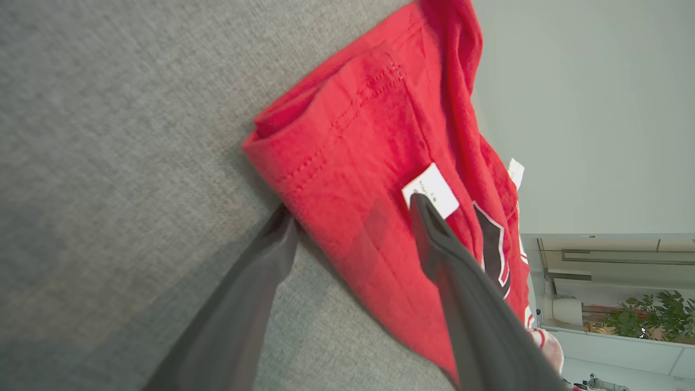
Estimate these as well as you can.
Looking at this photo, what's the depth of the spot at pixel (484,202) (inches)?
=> 7.6
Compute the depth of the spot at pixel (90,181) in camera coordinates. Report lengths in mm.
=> 61
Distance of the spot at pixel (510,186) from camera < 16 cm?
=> no
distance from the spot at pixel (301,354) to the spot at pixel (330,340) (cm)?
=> 1.5
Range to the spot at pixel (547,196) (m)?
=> 0.719
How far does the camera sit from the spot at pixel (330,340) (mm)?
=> 116
